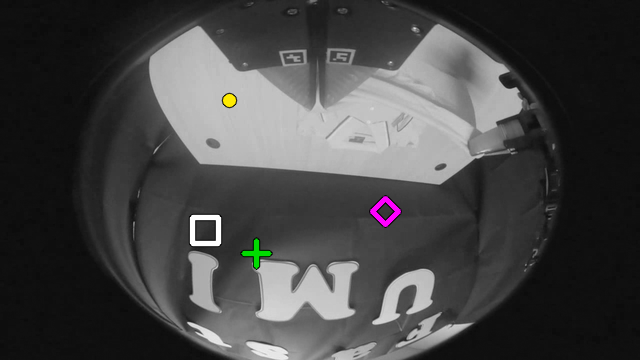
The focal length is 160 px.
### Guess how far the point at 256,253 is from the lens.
41.8 cm

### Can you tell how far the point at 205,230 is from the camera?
41.7 cm

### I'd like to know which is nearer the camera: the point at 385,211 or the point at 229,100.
the point at 229,100

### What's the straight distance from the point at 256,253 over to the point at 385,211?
47.9 cm

